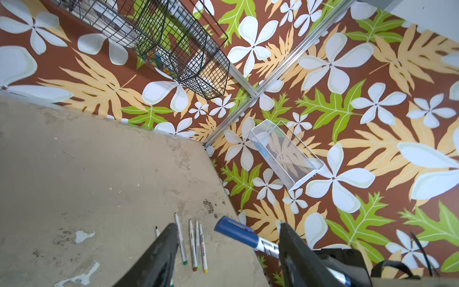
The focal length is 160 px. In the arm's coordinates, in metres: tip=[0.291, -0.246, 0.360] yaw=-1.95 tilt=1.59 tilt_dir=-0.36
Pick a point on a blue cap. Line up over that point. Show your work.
Blue cap: at (236, 233)
Where the gripper would land: below the picture
Offset right in the picture ≈ 0.038 m
Offset up in the picture ≈ 0.036 m
Picture right, in the arm's axes = (cos(yaw), sin(yaw)) = (cos(-1.95), sin(-1.95)) = (-0.370, -0.929)
Picture up, in the arm's axes = (-sin(yaw), cos(yaw)) = (0.929, -0.370)
Move = offset right * picture right + offset up * picture up = 0.038 * (-0.370, -0.929) + 0.036 * (0.929, -0.370) = (0.019, -0.049) m
Target = tip + move = (0.291, -0.246) + (0.019, -0.049) = (0.310, -0.295) m
Distance to move = sqrt(0.019^2 + (-0.049)^2) = 0.053 m
Lined up before moving (within 0.02 m)? 0.053 >= 0.02, so no
